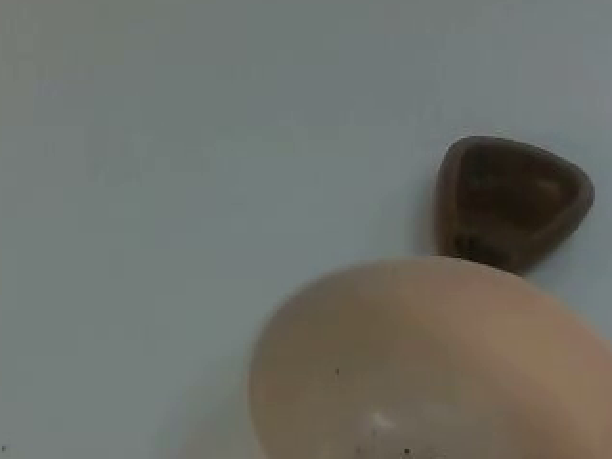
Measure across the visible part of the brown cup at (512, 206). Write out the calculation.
Real size ≈ 7.0 cm
Opposite edges: (435, 186), (578, 224)
Apparent size = sqrt((578 - 435)^2 + (224 - 186)^2) = 148 px
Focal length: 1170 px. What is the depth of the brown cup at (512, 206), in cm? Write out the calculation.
Depth = focal length * real size / apparent size = 1170 * 7.0 / 148 = 55.3 cm
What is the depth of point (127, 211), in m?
0.585
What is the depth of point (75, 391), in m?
0.506
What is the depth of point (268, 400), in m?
0.444
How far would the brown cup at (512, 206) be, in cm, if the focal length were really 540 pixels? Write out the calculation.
Depth = focal length * real size / apparent size = 540 * 7.0 / 148 = 25.5 cm
